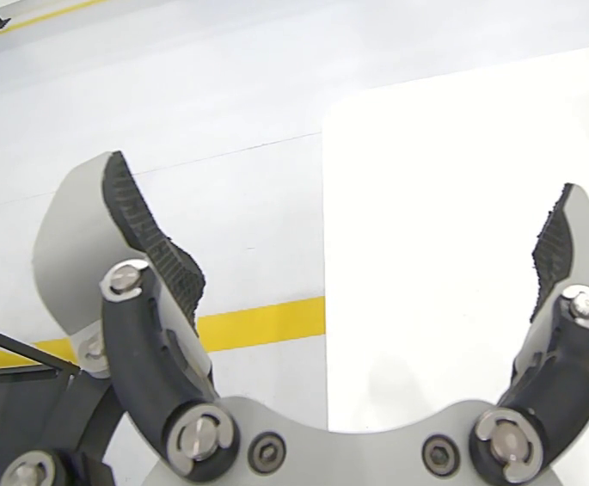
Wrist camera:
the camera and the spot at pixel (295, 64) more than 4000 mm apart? no
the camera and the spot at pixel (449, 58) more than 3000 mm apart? no
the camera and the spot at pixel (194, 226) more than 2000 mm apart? no
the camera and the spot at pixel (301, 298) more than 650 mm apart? yes
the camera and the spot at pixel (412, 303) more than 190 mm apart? yes
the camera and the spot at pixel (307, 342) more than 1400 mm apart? no
